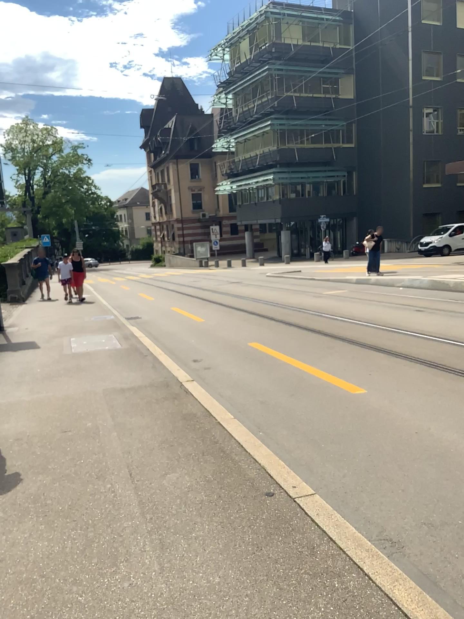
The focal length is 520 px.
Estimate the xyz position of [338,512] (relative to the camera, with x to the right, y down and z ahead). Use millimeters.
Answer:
(596, 1164, 2865)

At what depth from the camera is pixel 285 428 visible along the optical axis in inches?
163

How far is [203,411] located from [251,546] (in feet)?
6.70

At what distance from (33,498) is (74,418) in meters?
1.45

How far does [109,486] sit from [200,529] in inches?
31.7

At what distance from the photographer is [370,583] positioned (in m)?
2.19

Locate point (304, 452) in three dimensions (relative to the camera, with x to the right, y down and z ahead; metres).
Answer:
(0.52, 1.06, 3.66)

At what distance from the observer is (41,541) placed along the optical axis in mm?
2611

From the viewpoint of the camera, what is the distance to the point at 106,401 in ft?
16.1

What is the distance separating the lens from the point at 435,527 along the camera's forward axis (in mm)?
2686

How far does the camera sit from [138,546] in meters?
2.52

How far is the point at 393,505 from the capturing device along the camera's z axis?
291cm

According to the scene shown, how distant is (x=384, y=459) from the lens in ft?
11.4

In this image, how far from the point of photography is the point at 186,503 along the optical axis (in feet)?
9.61

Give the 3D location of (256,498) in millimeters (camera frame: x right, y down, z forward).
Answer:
(144, 1115, 2947)
